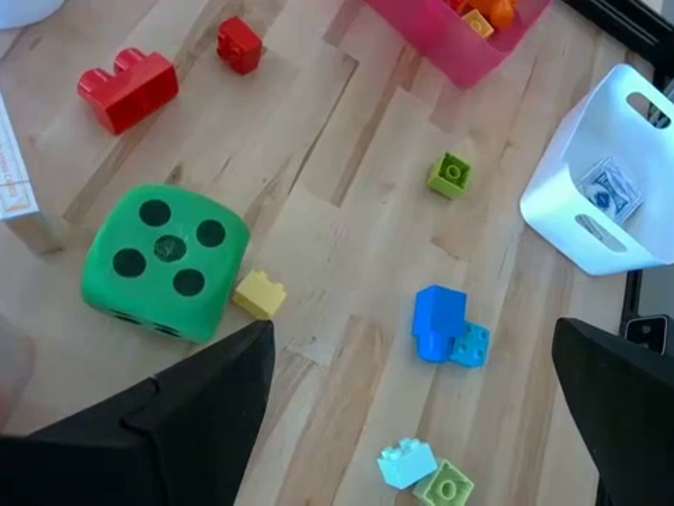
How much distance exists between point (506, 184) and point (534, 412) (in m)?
0.225

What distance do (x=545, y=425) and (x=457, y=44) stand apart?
37.2 centimetres

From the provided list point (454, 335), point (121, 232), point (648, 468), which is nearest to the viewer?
point (648, 468)

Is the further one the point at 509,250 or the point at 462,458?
the point at 509,250

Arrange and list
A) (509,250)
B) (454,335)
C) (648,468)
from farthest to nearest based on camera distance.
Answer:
(509,250)
(454,335)
(648,468)

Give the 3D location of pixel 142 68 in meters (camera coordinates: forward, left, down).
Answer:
(0.351, 0.144, -0.137)

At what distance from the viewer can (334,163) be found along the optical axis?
0.410m

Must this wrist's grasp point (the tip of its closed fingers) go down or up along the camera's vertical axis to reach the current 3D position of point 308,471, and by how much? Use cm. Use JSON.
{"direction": "down", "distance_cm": 13.8}

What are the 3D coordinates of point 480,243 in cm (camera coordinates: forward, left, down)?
(43.0, -14.0, -0.9)

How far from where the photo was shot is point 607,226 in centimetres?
38.2

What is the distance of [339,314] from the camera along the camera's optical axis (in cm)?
37.0

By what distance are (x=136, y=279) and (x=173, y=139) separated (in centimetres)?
15.6

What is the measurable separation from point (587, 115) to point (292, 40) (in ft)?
1.094

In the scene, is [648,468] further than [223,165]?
No

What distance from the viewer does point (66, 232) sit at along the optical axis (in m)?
0.334

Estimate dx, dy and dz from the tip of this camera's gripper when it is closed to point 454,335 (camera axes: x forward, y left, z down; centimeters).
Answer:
(25.0, -7.5, 4.6)

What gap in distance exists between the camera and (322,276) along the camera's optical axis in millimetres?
376

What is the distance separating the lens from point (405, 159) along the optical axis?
43.3 centimetres

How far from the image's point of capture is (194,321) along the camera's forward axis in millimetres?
269

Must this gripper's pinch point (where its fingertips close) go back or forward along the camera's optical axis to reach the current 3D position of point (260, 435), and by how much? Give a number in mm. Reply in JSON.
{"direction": "forward", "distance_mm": 220}

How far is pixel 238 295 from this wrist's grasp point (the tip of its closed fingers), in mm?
238

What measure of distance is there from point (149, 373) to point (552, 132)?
0.472 meters

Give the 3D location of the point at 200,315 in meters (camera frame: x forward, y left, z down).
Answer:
(0.269, 0.078, 0.036)

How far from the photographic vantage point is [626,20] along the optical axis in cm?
58.6

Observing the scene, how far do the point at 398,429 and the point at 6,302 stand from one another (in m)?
0.286

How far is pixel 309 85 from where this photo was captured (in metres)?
0.427

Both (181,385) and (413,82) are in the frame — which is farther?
(413,82)
